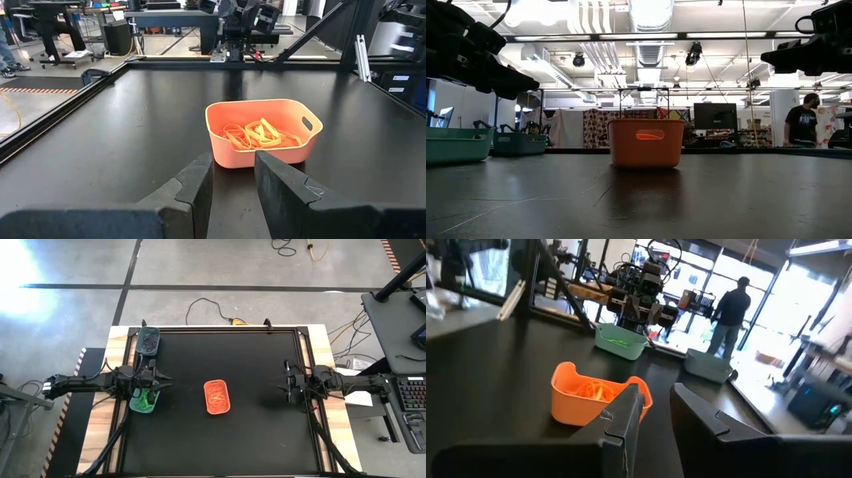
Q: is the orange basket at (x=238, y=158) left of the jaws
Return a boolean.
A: false
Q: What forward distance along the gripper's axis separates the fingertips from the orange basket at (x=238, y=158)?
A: For the fingertips to be even with the orange basket at (x=238, y=158), the arm must advance 15.0 cm.
